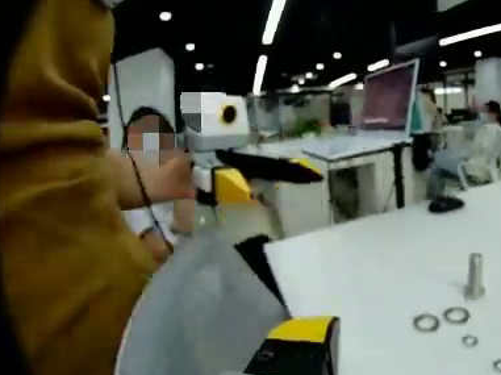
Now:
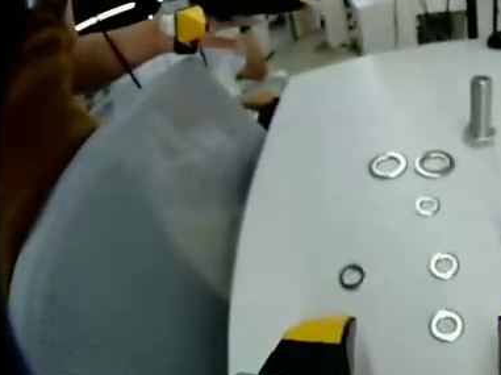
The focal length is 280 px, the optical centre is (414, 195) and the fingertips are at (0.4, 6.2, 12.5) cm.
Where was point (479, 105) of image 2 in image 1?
[474, 274]
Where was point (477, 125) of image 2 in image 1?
[473, 287]
